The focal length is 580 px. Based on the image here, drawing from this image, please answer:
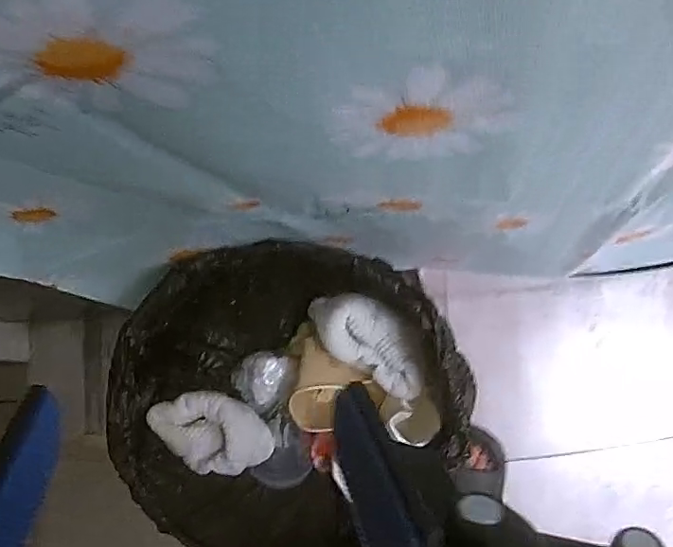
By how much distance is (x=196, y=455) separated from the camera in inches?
17.21

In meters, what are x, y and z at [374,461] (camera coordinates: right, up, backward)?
(0.008, -0.032, -0.097)

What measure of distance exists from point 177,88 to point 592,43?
0.105 meters

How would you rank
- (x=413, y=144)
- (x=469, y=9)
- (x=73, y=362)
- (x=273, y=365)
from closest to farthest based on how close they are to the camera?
(x=469, y=9), (x=413, y=144), (x=273, y=365), (x=73, y=362)

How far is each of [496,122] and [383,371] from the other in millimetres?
266

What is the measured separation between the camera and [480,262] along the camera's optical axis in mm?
425

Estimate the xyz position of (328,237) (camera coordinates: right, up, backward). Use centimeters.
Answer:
(-0.5, 2.2, -35.7)

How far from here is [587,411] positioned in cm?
84.3

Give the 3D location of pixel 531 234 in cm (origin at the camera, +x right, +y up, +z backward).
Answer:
(11.8, 2.2, -33.4)

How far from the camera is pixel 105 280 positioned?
38.9 cm

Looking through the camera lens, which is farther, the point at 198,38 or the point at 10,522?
the point at 198,38

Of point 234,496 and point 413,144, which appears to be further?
point 234,496

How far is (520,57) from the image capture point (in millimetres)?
133

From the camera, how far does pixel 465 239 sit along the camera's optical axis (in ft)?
1.138

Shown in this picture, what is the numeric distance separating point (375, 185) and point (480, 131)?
0.214ft

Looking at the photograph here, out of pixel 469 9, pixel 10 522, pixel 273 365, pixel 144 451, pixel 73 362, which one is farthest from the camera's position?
pixel 73 362

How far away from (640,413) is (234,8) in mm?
928

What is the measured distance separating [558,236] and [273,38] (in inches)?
10.48

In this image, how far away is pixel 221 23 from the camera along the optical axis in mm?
110

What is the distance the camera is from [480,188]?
0.798 feet

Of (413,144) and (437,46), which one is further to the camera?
(413,144)

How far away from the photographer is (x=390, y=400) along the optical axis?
414 millimetres

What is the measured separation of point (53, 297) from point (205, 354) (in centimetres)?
68.3
